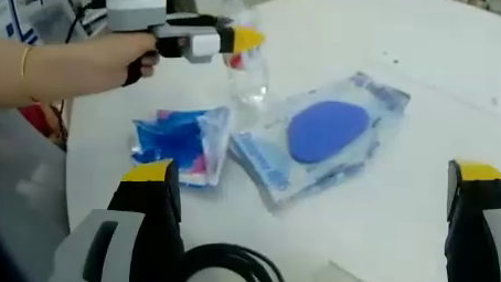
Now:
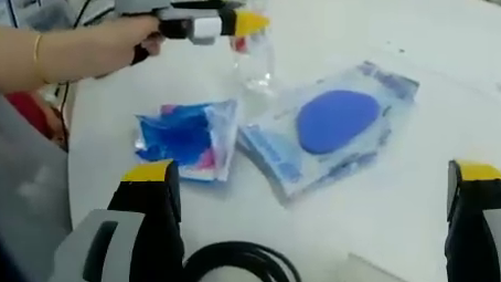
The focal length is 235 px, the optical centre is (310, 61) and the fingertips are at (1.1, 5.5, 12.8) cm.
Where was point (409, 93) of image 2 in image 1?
[399, 105]
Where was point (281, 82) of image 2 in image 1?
[274, 93]
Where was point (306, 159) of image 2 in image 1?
[294, 168]
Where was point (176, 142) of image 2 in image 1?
[170, 147]
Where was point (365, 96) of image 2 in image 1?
[356, 108]
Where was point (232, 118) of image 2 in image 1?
[224, 126]
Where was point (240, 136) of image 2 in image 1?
[231, 144]
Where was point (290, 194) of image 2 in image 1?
[278, 201]
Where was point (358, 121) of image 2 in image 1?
[347, 132]
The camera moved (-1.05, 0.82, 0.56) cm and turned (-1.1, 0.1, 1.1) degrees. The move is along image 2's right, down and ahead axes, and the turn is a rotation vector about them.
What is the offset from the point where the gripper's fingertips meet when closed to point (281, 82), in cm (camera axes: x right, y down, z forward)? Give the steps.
In image 1: (274, 93)
Lens distortion: small
Without the rotation = (274, 93) rotated by (1.1, -0.1, -1.1) degrees = (274, 89)
Disparity in x = 274 - 281 = -7 px, too small to triangulate
Depth: about 34.9 cm
Right of the camera = (x - centre x) * depth / focal length = (281 - 310) * 34.9 / 235 = -4.3 cm
Down from the camera = (y - centre y) * depth / focal length = (82 - 61) * 34.9 / 235 = 3.1 cm
Offset = (right, down, depth) - fingertips = (-4.3, 3.1, 34.9) - (1.1, 5.5, 12.8) = (-5.4, -2.4, 22.1) cm
Would closing now pinch that exact spot? no
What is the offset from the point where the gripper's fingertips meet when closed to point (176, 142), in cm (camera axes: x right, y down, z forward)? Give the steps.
In image 1: (170, 147)
Lens distortion: too large to triangulate
Depth: about 22.3 cm
Right of the camera: about -15.2 cm
Down from the camera: about 9.1 cm
Offset = (right, down, depth) - fingertips = (-15.2, 9.1, 22.3) - (1.1, 5.5, 12.8) = (-16.3, 3.6, 9.5) cm
Would closing now pinch that exact spot? no
